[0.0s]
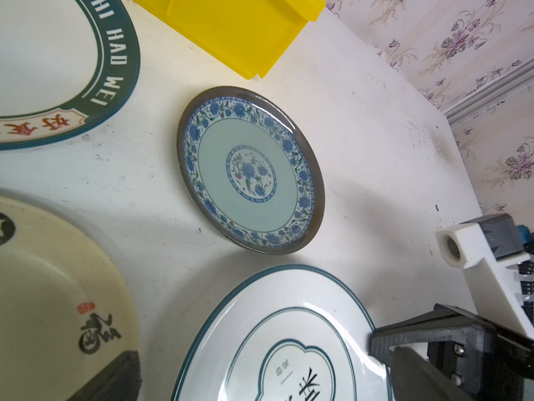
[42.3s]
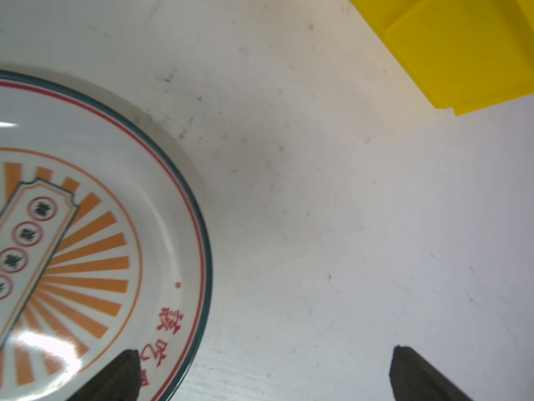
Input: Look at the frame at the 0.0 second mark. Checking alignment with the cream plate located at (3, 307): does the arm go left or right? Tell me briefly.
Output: I'm going with left.
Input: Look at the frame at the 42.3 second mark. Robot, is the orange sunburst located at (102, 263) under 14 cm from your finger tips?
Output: Yes
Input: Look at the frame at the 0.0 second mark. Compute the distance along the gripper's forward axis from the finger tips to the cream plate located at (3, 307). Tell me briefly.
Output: Approximately 3.0 cm.
